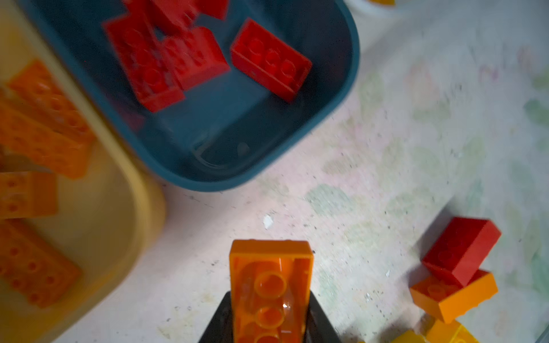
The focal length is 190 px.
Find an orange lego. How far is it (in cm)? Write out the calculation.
Position in the image: (268, 285)
Endpoints: (231, 291), (309, 291)
Size in the image = 309 - 231 = 78 px
Actual size ≈ 2.8 cm
Depth = focal length * actual size / size in the image = 190 * 2.8 / 78 = 6.8 cm
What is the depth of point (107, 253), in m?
0.160
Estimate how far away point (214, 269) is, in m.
0.175
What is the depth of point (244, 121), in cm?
17.8
